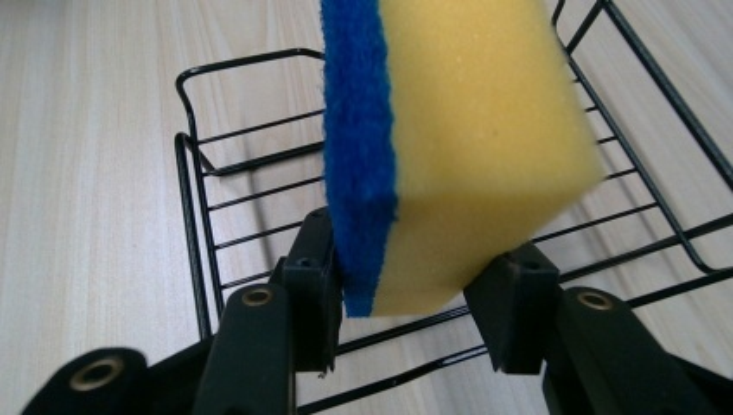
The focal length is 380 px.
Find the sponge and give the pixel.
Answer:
[458,147]

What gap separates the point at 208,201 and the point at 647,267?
0.752 ft

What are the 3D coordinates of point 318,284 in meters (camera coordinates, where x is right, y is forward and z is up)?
(-0.009, 0.071, -0.015)

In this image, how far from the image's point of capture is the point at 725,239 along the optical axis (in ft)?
0.63

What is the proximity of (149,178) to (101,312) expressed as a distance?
0.07 meters

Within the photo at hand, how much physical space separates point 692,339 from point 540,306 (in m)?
0.16

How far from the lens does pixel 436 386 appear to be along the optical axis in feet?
0.55

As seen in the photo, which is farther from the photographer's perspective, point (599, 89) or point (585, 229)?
point (599, 89)

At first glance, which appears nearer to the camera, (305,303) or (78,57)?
(305,303)

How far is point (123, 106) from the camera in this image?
22.7cm

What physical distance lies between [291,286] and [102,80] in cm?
24.2

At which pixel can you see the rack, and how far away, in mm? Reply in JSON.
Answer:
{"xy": [199, 173], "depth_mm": 168}

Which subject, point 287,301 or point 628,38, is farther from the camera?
point 628,38

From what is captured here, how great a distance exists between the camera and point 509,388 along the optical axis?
16.8 cm

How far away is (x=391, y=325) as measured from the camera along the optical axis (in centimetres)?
17.8

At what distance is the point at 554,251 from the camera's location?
0.625 ft

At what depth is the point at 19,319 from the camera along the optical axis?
0.595ft

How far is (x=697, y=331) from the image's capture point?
17.6 cm

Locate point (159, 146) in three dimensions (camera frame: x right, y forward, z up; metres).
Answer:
(-0.119, 0.216, 0.035)
